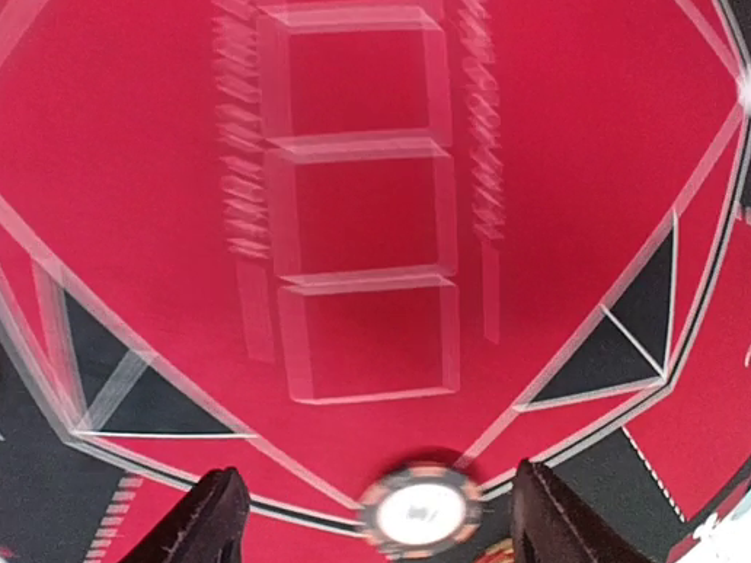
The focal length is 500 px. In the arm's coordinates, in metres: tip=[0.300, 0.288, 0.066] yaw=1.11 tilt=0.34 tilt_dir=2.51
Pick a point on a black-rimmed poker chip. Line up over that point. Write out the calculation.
Black-rimmed poker chip: at (418, 508)
Where the gripper would land: (364, 395)
Offset right in the picture ~ 0.016 m
Offset up in the picture ~ -0.042 m
Picture right, in the arm's axes = (cos(yaw), sin(yaw)) = (cos(1.11), sin(1.11)) = (0.445, 0.896)
Picture up, in the arm's axes = (-sin(yaw), cos(yaw)) = (-0.896, 0.445)
Move = offset right * picture right + offset up * picture up = 0.016 * (0.445, 0.896) + (-0.042) * (-0.896, 0.445) = (0.045, -0.004) m
New position = tip + move = (0.300, 0.288) + (0.045, -0.004) = (0.345, 0.284) m
Length of the move = sqrt(0.045**2 + (-0.004)**2) = 0.045 m
Lined up before moving (within 0.02 m)? 0.045 >= 0.02, so no
